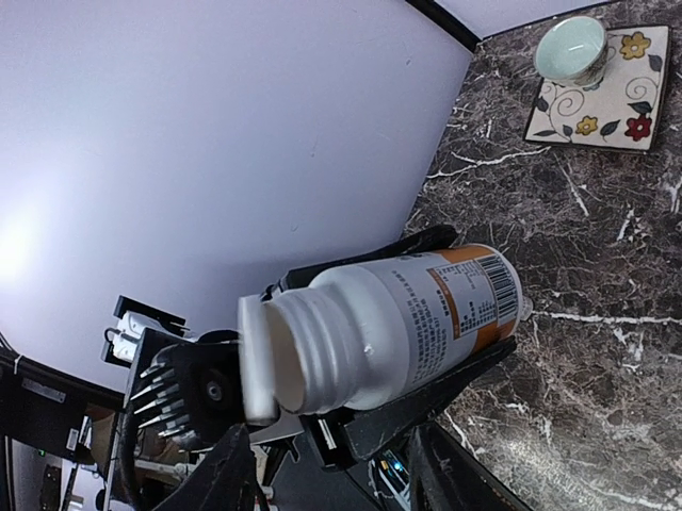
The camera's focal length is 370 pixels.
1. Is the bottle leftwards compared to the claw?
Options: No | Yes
No
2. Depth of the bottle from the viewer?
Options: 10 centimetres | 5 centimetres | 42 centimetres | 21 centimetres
10 centimetres
